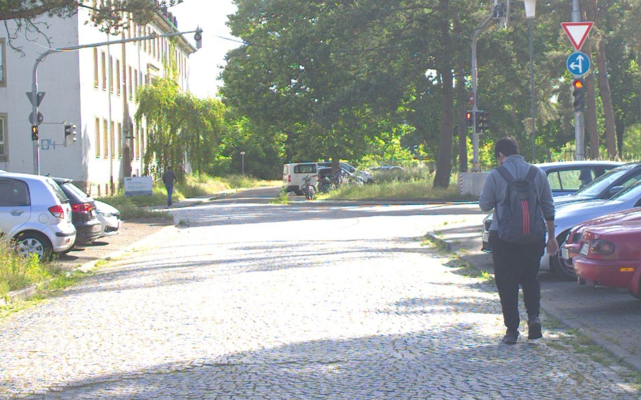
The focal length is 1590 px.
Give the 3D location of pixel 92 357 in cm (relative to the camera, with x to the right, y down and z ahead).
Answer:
(-184, 126, 1282)

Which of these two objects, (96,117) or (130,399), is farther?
(96,117)

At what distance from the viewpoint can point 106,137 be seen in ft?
252

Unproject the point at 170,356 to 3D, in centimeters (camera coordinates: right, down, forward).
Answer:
(-119, 124, 1260)

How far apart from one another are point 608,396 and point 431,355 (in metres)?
2.35

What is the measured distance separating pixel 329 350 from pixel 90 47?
173 ft

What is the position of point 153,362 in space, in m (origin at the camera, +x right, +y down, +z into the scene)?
(-1.28, 1.24, 12.20)

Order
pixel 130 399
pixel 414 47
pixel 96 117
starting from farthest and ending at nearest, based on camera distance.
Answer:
pixel 96 117
pixel 414 47
pixel 130 399

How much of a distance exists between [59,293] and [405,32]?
4887cm

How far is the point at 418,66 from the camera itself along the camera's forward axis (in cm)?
6840

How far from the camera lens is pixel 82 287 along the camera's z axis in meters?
21.5

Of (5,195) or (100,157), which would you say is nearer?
(5,195)

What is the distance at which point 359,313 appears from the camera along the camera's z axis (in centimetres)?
1601

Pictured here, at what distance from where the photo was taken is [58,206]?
81.3ft

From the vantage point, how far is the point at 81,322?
51.9 ft

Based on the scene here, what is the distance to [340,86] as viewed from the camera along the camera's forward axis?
7955 centimetres

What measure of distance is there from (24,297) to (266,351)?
7057 millimetres

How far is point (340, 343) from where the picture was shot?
44.0ft

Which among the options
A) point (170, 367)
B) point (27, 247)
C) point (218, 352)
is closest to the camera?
point (170, 367)

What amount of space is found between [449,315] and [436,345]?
255 centimetres

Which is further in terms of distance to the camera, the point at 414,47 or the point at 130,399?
the point at 414,47

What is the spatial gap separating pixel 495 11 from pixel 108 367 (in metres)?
51.9

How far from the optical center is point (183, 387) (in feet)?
35.0
